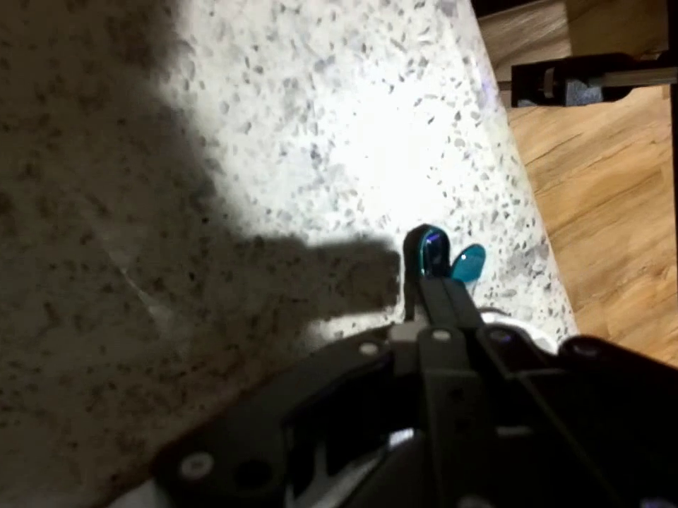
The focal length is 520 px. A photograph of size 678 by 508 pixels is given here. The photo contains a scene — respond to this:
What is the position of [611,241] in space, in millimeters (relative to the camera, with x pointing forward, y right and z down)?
(1345, 710, -32)

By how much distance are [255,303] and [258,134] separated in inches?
2.27

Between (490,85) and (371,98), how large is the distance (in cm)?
4.5

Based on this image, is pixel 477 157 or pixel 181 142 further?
pixel 477 157

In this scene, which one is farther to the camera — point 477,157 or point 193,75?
point 477,157

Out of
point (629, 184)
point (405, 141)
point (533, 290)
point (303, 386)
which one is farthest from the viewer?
point (629, 184)

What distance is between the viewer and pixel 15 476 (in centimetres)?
17.8

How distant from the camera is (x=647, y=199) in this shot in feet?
4.377

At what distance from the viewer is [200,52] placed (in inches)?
6.10

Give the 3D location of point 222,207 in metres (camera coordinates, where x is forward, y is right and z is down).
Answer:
(0.170, -0.038, -0.015)

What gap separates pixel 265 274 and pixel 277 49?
0.240 ft

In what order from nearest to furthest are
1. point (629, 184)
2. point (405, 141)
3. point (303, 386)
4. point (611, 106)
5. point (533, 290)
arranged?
point (303, 386) → point (405, 141) → point (533, 290) → point (611, 106) → point (629, 184)

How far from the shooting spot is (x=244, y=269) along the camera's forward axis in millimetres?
177

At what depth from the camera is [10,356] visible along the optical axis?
166mm

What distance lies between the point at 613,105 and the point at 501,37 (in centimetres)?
35.6

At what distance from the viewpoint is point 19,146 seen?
15.0 centimetres

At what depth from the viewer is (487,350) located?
4.83 inches

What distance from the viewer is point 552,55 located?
1110mm

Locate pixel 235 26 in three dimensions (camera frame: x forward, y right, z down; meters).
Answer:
(0.155, -0.031, -0.068)

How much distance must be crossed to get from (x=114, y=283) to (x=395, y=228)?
0.318 ft

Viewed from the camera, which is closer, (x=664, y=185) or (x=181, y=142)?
(x=181, y=142)

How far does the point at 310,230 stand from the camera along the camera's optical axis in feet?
0.587

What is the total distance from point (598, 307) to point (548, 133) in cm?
51.5
